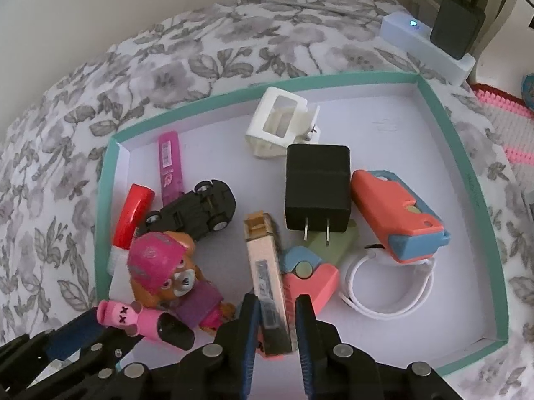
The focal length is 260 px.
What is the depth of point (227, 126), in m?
0.208
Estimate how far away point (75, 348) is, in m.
0.116
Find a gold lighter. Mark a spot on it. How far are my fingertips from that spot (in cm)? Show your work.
Where the fingertips would meet: pixel (276, 304), depth ≈ 12.9 cm
Gold lighter: pixel (259, 228), depth ≈ 14.8 cm
Ahead = object depth - fingertip depth = 14.8 - 12.9 = 1.9 cm
Right of the fingertips ≈ -1.0 cm
Down from the fingertips ≈ -3.9 cm
Total distance = √(ahead² + right² + down²) = √(1.9² + (-1.0)² + (-3.9)²) = 4.5 cm
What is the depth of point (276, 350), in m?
0.124
